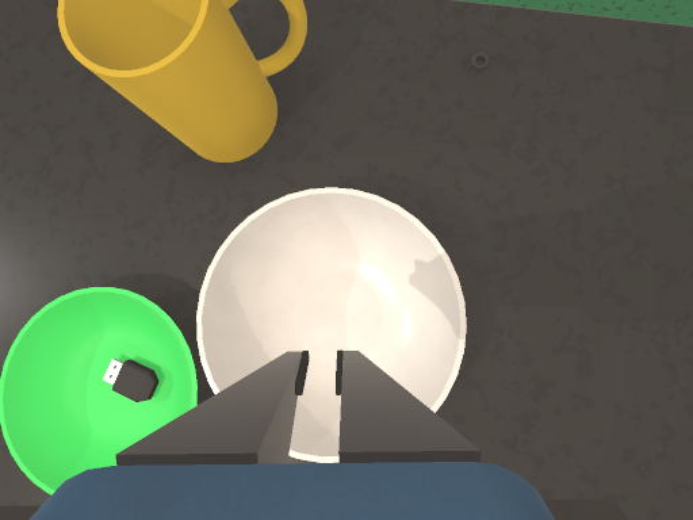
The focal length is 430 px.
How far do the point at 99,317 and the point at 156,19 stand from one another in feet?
0.593

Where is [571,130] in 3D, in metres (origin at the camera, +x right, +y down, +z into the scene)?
(0.139, -0.080, 0.265)

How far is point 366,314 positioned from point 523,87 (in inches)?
6.86

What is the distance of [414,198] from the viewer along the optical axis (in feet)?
0.889

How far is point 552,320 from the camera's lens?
255 mm

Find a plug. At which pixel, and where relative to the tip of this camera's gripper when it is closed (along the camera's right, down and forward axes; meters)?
(131, 379), offset (-0.123, 0.037, 0.100)

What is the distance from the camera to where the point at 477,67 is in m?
0.270

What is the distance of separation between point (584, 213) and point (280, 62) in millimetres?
204

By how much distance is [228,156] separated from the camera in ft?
0.906

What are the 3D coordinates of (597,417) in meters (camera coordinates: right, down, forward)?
(0.144, 0.091, 0.247)

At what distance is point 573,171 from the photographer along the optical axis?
26.3cm

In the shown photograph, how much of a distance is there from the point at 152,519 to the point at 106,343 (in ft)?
0.826

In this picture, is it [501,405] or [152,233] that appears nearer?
[501,405]

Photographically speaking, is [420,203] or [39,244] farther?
[39,244]

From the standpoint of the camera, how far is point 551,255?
0.259 meters

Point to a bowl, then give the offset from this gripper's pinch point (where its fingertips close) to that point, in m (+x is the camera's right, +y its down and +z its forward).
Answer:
(332, 301), offset (0.000, -0.011, 0.100)

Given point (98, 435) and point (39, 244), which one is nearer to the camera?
point (98, 435)

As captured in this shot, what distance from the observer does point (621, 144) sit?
0.857ft

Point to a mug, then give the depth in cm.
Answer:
[194,79], 19.5 cm

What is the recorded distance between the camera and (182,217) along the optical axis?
0.939 ft
